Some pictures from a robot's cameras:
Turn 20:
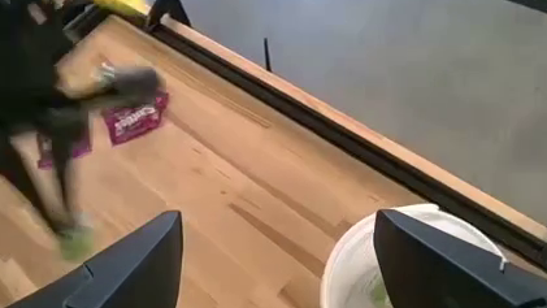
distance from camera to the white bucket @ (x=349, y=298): 15.5 inches
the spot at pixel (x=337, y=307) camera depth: 14.4 inches
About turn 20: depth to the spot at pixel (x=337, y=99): 63.7 inches
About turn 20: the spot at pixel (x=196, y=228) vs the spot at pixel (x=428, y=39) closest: the spot at pixel (x=196, y=228)
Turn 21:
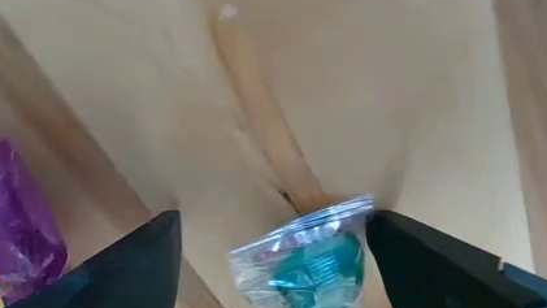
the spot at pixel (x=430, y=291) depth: 3.2 inches
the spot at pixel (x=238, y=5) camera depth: 2.9 inches
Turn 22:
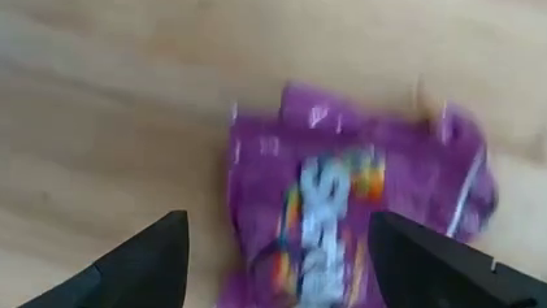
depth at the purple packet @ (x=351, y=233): 5.0 inches
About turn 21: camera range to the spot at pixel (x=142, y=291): 2.9 inches
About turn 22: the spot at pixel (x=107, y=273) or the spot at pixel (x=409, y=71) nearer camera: the spot at pixel (x=107, y=273)
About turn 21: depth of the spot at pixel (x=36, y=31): 2.9 inches
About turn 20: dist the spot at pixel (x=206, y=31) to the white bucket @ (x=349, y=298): 67.0 inches
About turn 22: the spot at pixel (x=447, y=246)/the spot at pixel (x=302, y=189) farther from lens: the spot at pixel (x=302, y=189)
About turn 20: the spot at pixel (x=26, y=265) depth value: 19.8 inches
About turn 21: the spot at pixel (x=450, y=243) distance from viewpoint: 3.4 inches
